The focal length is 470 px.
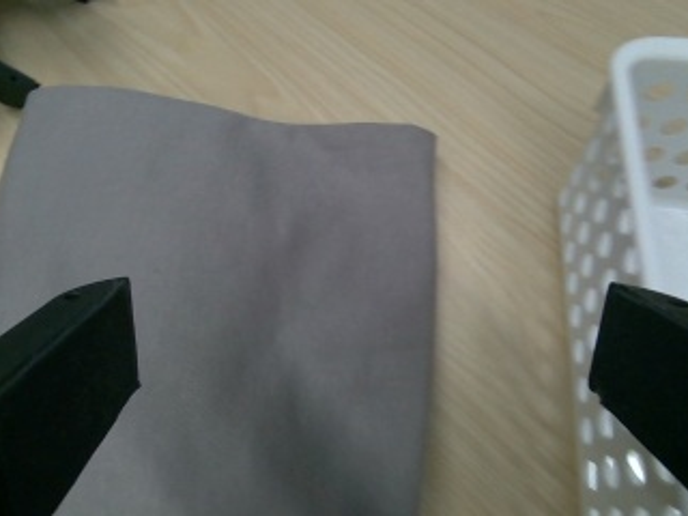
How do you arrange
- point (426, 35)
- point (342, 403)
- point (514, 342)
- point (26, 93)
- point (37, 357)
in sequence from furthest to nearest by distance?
point (426, 35), point (26, 93), point (514, 342), point (342, 403), point (37, 357)

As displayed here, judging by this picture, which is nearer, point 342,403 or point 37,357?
point 37,357

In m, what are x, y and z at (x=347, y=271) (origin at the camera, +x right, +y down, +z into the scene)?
(0.001, 0.006, 0.190)

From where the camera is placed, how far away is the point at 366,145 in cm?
21.8

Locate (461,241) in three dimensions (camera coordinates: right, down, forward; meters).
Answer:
(0.053, -0.007, 0.217)

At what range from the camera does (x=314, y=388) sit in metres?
0.16

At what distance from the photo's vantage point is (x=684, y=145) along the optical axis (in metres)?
0.20

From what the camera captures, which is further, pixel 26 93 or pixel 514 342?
pixel 26 93

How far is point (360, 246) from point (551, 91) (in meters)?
0.15

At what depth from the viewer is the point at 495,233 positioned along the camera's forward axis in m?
0.22

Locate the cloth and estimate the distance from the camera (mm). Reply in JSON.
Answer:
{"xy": [237, 267], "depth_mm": 176}

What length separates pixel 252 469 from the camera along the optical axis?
0.480ft

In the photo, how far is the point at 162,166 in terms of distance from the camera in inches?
7.61

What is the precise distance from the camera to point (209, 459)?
144 mm

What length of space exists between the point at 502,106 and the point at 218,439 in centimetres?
21.6

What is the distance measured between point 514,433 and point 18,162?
0.780 feet

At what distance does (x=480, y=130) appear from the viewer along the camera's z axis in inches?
9.76

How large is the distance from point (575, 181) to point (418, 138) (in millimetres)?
68
